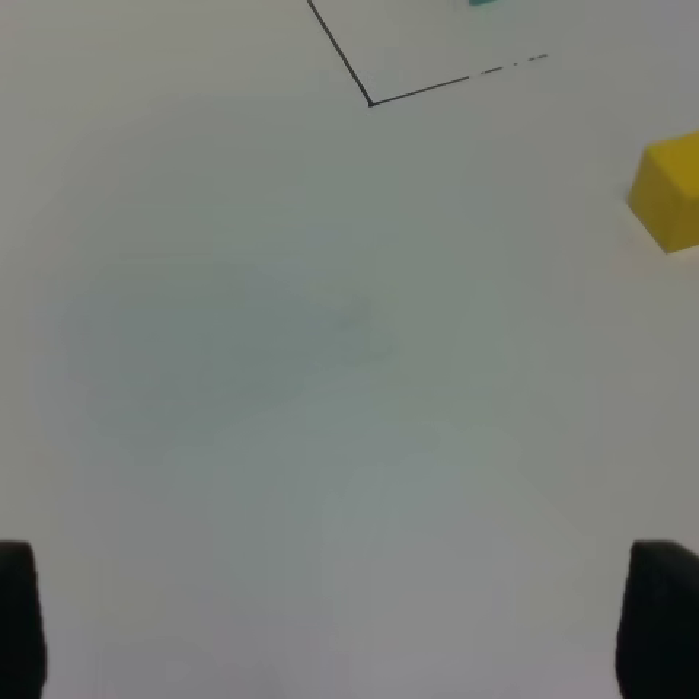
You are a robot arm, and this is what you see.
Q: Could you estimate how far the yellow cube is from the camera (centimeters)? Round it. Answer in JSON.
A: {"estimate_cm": 41}
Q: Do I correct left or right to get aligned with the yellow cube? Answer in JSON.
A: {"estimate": "right"}
